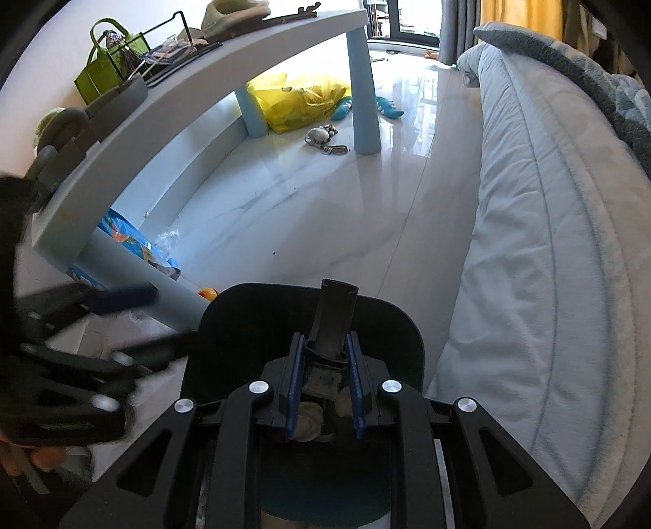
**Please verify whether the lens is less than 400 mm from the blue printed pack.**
no

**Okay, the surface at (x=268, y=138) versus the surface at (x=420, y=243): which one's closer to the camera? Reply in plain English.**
Of the surface at (x=268, y=138) and the surface at (x=420, y=243), the camera is closer to the surface at (x=420, y=243).

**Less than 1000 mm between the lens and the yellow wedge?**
I don't see any yellow wedge in this image.

